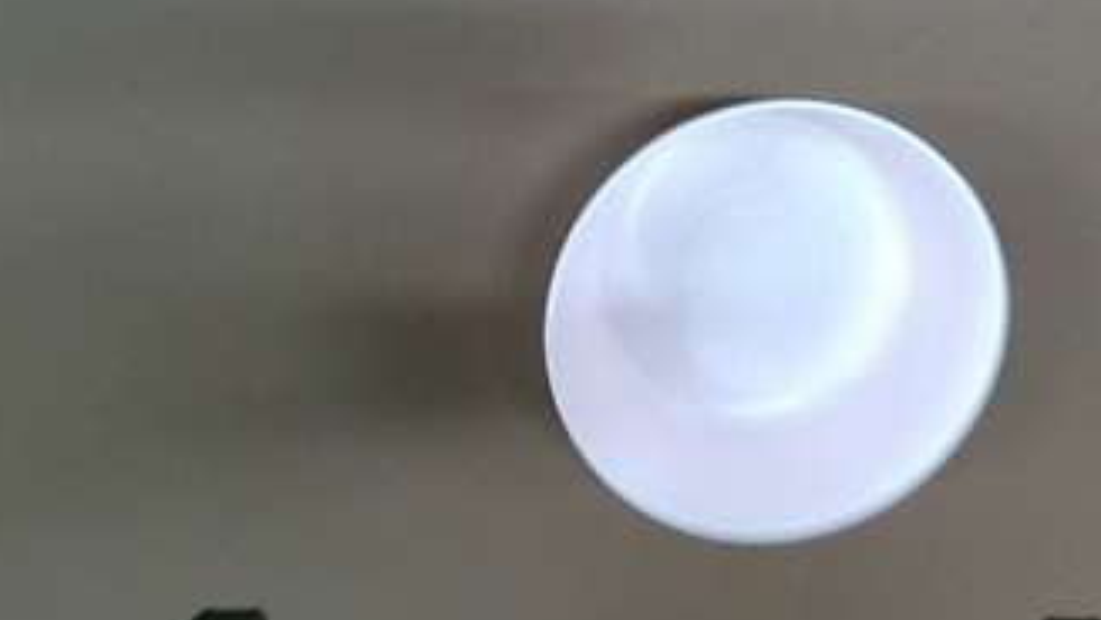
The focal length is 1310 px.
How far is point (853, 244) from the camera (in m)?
0.381
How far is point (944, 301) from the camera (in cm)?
37.5
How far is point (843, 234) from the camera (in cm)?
37.9
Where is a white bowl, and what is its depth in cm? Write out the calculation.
Position in the image: (779, 288)
Edge pixels: (547, 321), (1005, 321)
Apparent size = 1005 - 547 = 458 px
Actual size ~ 12.7 cm
Depth = focal length * actual size / apparent size = 1310 * 12.7 / 458 = 36.3 cm
